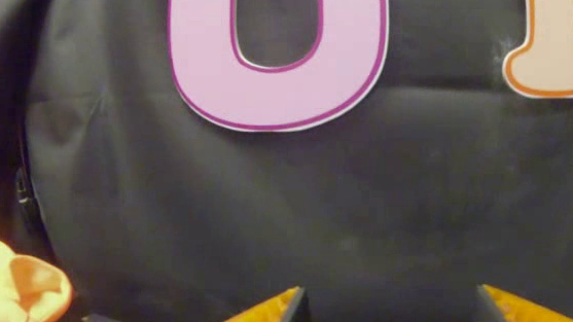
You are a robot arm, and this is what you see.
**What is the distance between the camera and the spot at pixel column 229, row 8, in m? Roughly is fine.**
0.33 m

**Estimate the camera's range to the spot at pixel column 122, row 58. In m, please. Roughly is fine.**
0.40 m

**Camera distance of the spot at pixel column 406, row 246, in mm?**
360 mm

